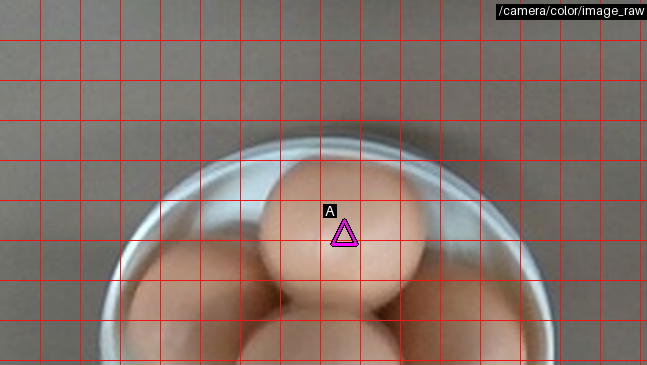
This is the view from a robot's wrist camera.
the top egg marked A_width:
0.04 meters.
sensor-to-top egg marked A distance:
0.26 meters.
